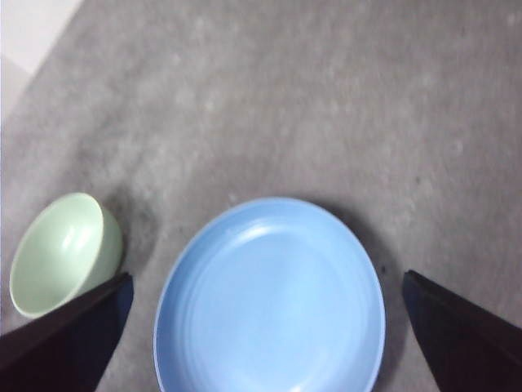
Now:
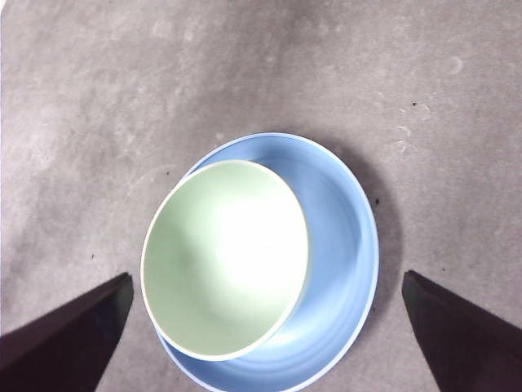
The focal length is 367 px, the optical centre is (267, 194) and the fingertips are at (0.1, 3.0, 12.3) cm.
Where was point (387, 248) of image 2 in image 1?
[393, 318]
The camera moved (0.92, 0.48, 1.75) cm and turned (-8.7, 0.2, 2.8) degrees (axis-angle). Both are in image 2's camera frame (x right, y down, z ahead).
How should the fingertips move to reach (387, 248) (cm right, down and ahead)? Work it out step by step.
Same point in image 1: (393, 318)
Lens distortion: small
Without the rotation = (393, 318) rotated by (8.7, -0.2, -2.8) degrees = (391, 252)
Shift in x = 391 - 387 = 4 px, too small to triangulate
Depth ≈ 26.6 cm
Right of the camera = (x - centre x) * depth / focal length = (387 - 267) * 26.6 / 367 = 8.7 cm
Down from the camera = (y - centre y) * depth / focal length = (248 - 194) * 26.6 / 367 = 3.9 cm
From the fingertips = (right, down, depth) - fingertips = (8.7, 3.9, 26.6) - (0.1, 3.0, 12.3) = (8.6, 0.9, 14.3) cm
Would closing now pinch that exact spot? no
